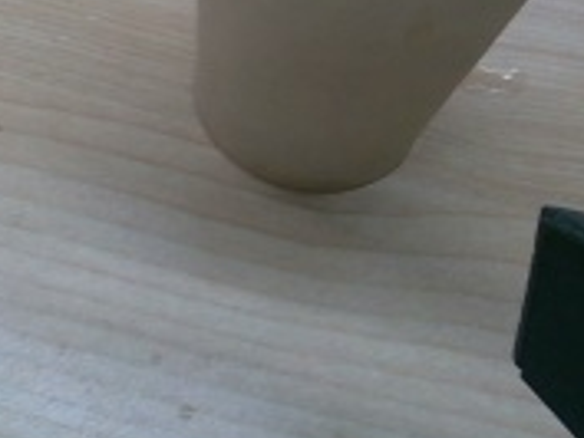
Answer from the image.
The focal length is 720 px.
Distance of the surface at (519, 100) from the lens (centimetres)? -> 19.2 cm.
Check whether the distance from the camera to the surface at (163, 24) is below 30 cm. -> Yes.
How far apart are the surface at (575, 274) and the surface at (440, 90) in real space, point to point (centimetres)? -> 6.1 cm.
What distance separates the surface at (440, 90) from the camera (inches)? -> 5.5 in.
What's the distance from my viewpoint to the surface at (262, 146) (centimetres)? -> 15.2 cm.
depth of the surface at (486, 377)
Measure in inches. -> 6.0 in.
